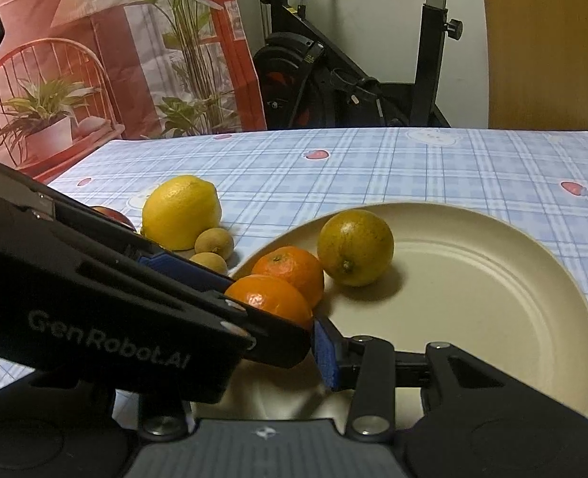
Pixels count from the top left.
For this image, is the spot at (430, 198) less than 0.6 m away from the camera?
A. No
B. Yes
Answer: B
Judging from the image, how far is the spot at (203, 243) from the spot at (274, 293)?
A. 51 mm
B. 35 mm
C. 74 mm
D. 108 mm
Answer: D
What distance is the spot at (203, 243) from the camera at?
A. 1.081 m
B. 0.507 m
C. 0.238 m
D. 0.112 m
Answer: C
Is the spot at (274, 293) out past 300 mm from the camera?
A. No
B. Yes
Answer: A
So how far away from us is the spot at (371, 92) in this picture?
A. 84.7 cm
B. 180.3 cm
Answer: A
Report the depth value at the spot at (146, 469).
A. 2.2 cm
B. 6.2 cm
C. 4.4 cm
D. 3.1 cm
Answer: C
